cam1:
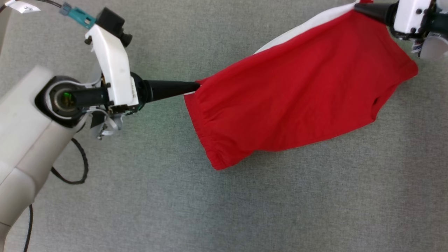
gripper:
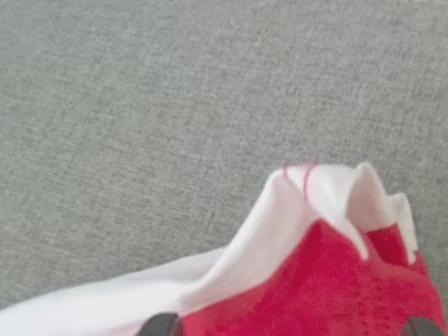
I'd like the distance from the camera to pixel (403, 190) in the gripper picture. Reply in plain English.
The camera is 16.4 cm from pixel (403, 190) in the gripper picture.
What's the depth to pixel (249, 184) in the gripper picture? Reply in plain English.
About 18.8 cm from the camera.
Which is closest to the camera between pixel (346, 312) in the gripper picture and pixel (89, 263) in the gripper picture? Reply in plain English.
Pixel (346, 312) in the gripper picture is closer.
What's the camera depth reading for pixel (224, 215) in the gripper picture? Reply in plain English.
About 18.7 cm.
